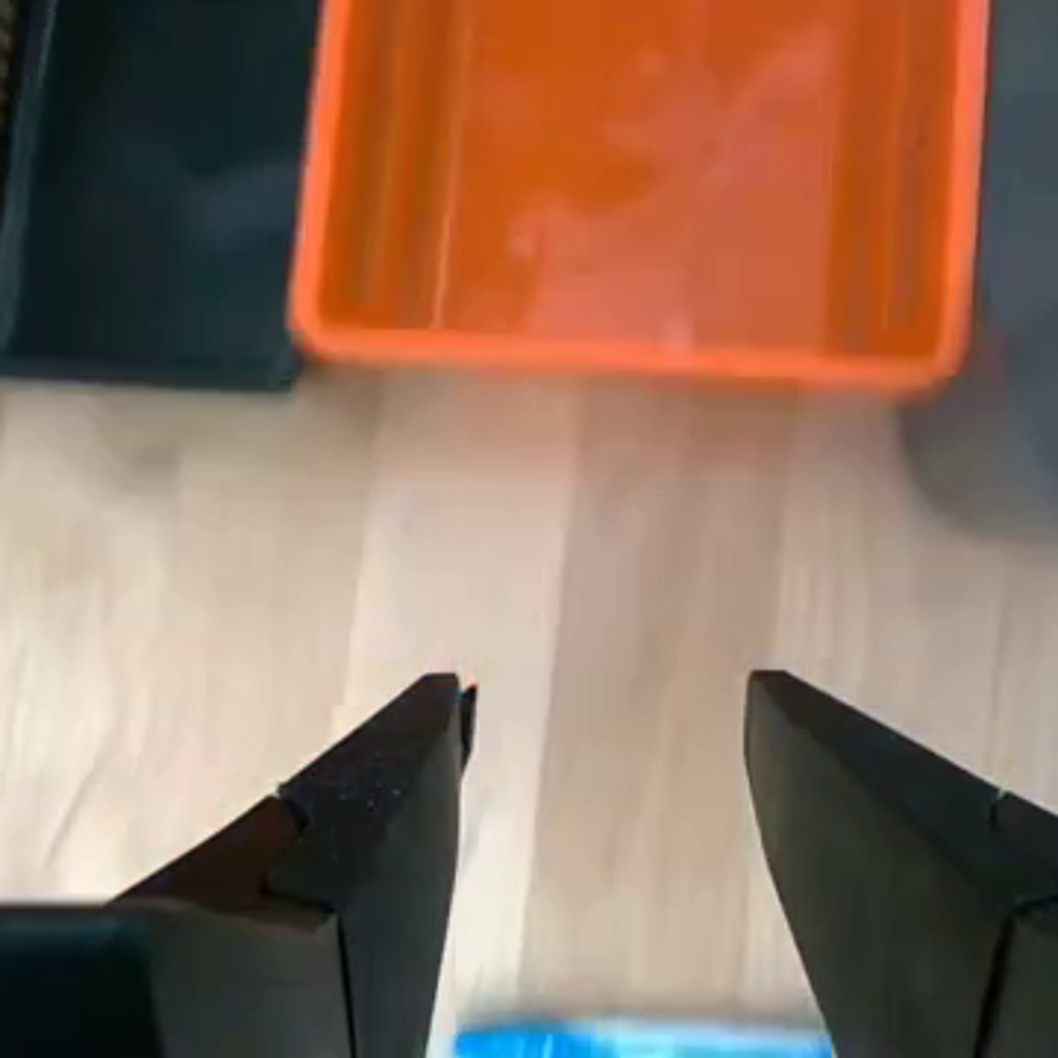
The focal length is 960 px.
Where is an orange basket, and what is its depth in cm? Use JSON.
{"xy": [642, 186], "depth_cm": 21.5}
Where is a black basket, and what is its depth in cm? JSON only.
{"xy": [36, 192], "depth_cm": 23.3}
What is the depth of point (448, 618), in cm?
21.5
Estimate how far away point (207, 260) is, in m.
0.226
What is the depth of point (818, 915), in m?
0.086
